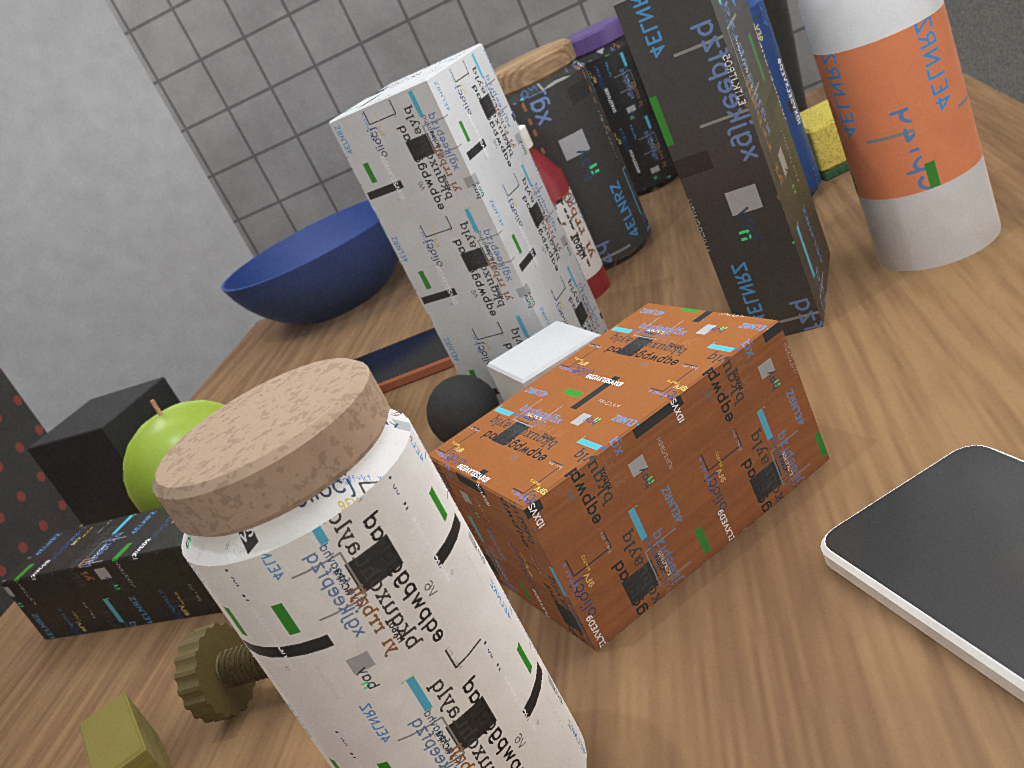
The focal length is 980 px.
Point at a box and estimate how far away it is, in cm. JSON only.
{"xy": [466, 210], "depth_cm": 49.6}
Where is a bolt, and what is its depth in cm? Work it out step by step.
Pixel: (215, 673)
Edges: (186, 634), (239, 711)
Apparent size = sqrt((239 - 186)^2 + (711 - 634)^2) = 93 px
Actual size ≈ 3.8 cm
Depth = focal length * actual size / apparent size = 980 * 3.8 / 93 = 40.0 cm
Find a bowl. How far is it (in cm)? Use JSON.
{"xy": [320, 277], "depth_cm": 84.9}
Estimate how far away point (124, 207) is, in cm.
340.4
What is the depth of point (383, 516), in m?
0.234
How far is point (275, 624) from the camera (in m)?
0.235
